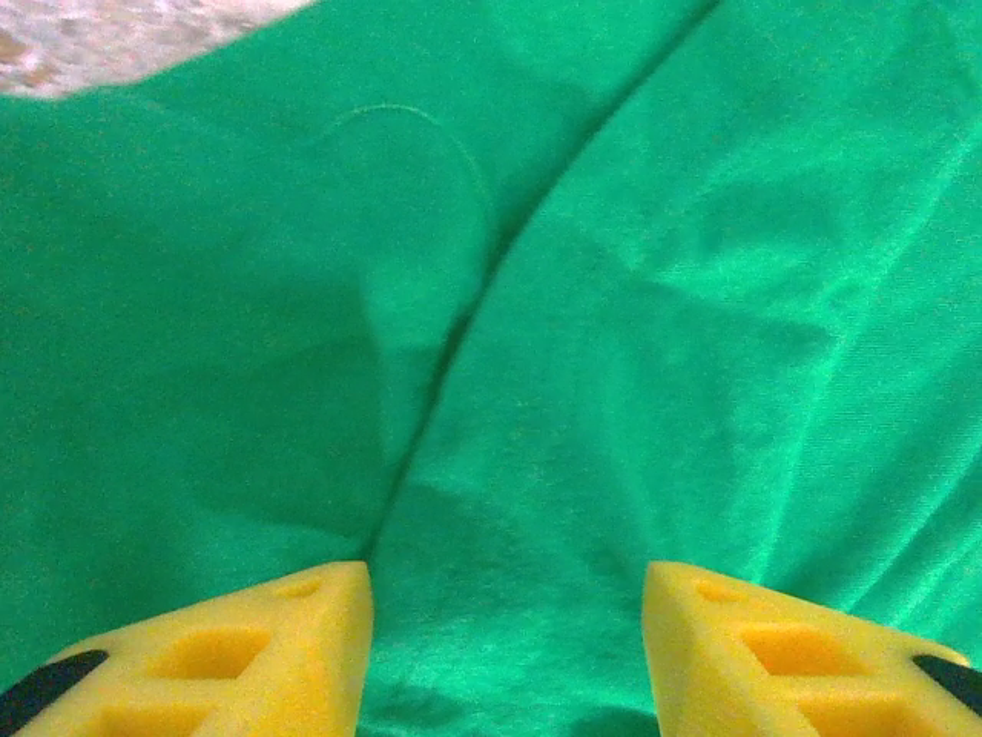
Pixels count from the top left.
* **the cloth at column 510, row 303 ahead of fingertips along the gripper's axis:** 34 mm.
